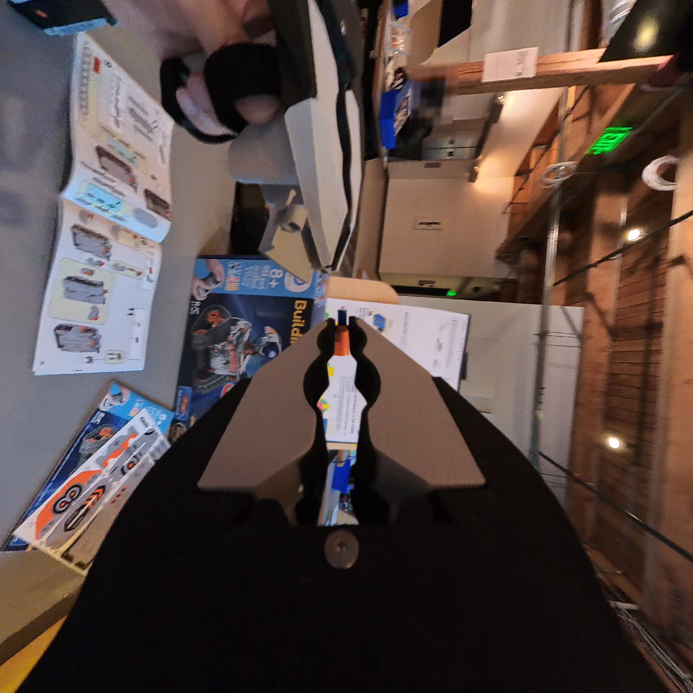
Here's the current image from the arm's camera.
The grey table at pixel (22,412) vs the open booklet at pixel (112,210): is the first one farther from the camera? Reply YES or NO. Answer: NO
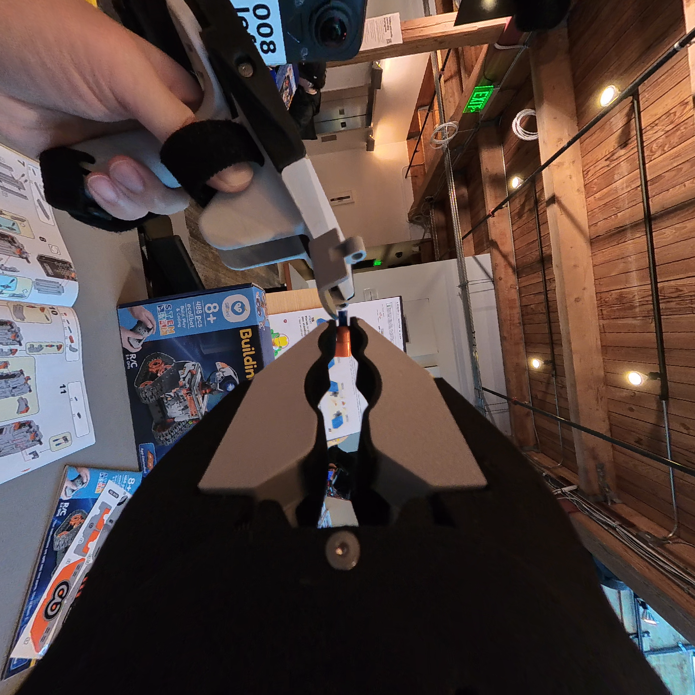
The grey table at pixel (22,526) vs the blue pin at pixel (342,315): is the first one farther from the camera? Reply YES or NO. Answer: YES
